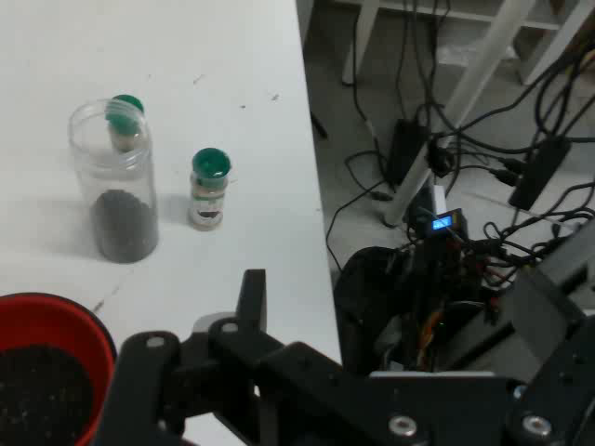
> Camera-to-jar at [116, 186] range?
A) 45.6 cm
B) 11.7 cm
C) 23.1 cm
A) 45.6 cm
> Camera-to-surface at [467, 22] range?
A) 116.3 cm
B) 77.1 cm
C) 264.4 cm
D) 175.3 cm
D) 175.3 cm
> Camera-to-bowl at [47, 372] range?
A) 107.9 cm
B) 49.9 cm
B) 49.9 cm
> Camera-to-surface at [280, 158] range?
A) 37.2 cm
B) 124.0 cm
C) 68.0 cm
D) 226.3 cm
C) 68.0 cm
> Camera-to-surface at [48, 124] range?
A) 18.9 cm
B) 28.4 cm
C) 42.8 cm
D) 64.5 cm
D) 64.5 cm
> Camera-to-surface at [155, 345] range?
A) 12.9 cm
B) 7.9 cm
A) 12.9 cm
